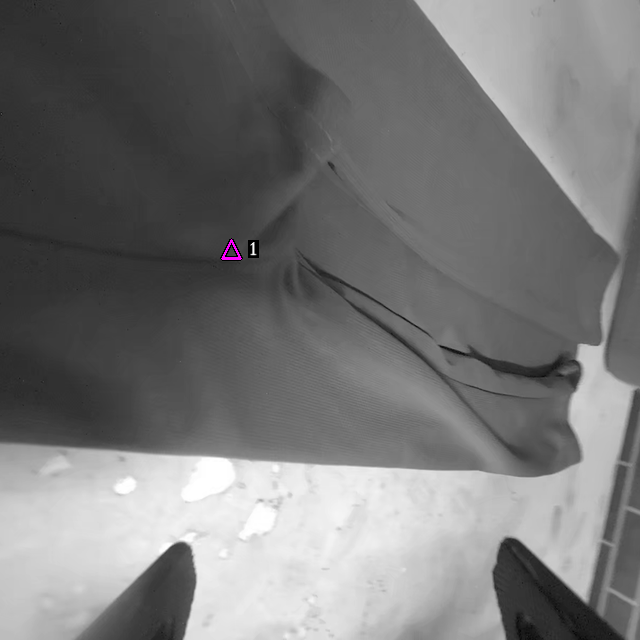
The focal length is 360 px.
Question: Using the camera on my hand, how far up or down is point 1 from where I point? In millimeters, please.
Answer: up: 55 mm

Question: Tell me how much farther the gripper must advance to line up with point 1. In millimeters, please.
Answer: 83 mm

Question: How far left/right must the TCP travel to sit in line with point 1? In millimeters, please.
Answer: left: 43 mm

